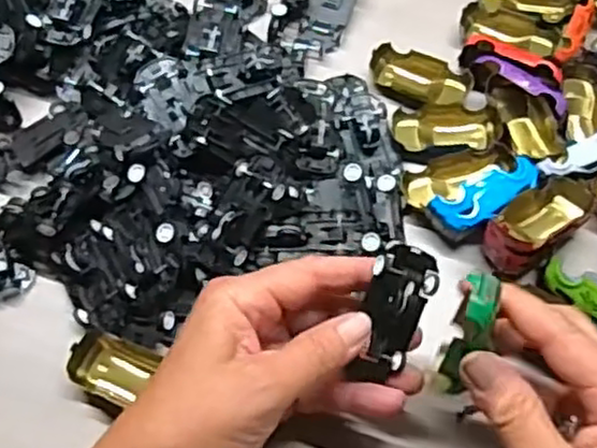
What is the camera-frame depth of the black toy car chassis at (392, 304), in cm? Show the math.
Opposite edges: (415, 247), (369, 382)
Real span across the view ≈ 6.6 cm
Span in pixels = √((415 − 369)² + (382 − 247)²) = 143 px
Focal length ≈ 720 px
Depth = focal length × real span / span in pixels = 720 × 6.6 / 143 = 33.2 cm
